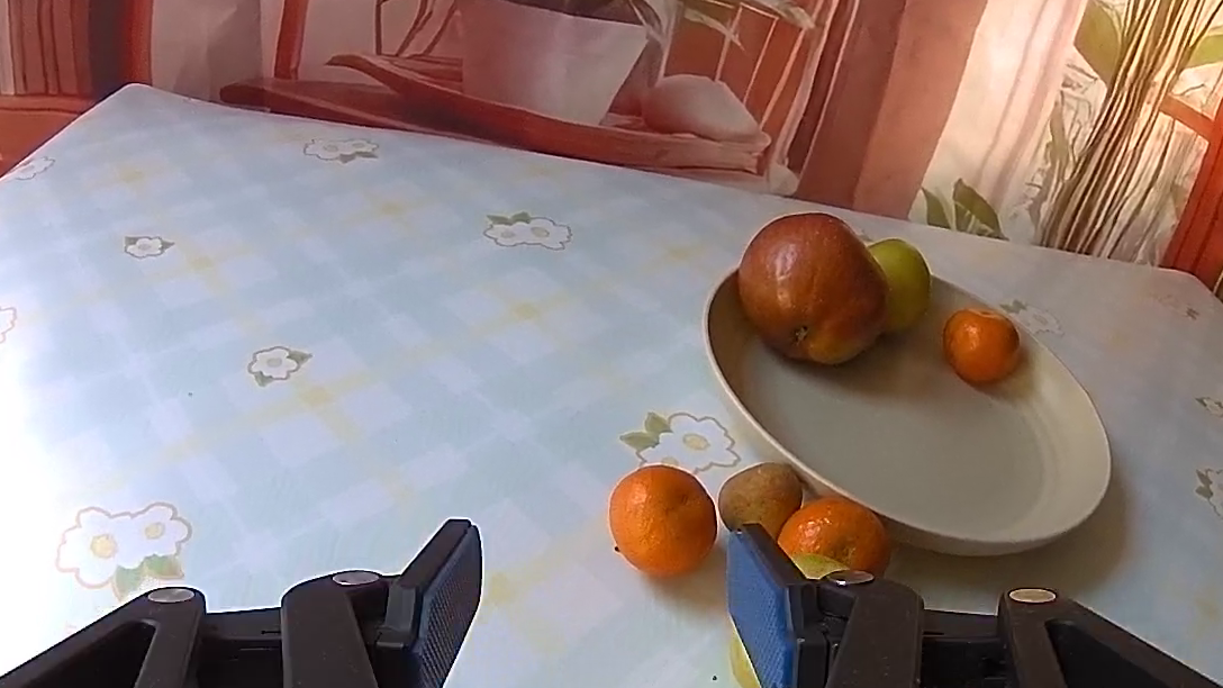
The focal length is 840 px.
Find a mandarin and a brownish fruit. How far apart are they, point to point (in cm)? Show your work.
Mandarin: pixel (662, 517), depth ~ 25.2 cm
Brownish fruit: pixel (760, 495), depth ~ 27.6 cm
Gap across the image ~ 3.5 cm
Depth gap = 27.6 - 25.2 = 2.4 cm
Straight-line distance = sqrt(gap across the image**2 + depth gap**2) = sqrt(3.5**2 + 2.4**2) = 4.2 cm
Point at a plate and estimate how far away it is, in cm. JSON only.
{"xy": [909, 481], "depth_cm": 32.4}
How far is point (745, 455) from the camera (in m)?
0.325
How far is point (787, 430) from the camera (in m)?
0.335
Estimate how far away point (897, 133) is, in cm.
64.4
